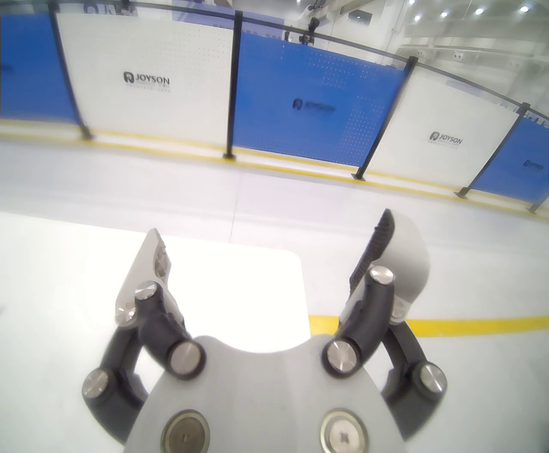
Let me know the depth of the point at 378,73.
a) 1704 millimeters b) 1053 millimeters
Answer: a
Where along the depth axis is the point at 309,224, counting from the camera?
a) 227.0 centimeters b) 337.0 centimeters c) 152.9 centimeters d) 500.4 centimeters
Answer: c
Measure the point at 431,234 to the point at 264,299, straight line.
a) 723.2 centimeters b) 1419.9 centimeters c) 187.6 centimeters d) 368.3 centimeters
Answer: c
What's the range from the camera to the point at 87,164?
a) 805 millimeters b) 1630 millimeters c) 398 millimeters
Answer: b
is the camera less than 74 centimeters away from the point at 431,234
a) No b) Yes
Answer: a
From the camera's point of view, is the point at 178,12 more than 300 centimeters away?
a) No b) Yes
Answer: a
